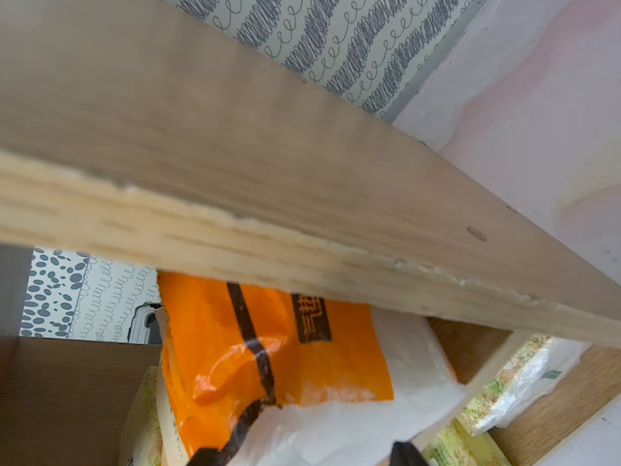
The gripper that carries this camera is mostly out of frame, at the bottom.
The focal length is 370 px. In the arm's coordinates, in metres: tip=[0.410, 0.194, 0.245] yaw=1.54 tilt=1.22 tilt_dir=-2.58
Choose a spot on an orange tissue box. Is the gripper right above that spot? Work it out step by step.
Orange tissue box: at (258, 355)
Going straight down, the gripper lands at: (305, 464)
Offset right in the picture: about -0.009 m
Offset up in the picture: about 0.026 m
Picture right, in the arm's axes = (cos(yaw), sin(yaw)) = (cos(1.54), sin(1.54)) = (0.031, 1.000)
Picture up, in the arm's axes = (-sin(yaw), cos(yaw)) = (-1.000, 0.031)
Move = offset right * picture right + offset up * picture up = -0.009 * (0.031, 1.000) + 0.026 * (-1.000, 0.031) = (-0.026, -0.008) m
Goal = tip + move = (0.410, 0.194) + (-0.026, -0.008) = (0.384, 0.186) m
Length of the move = sqrt((-0.026)^2 + (-0.008)^2) = 0.027 m
Lined up (within 0.02 m)? 0.027 >= 0.02, so no
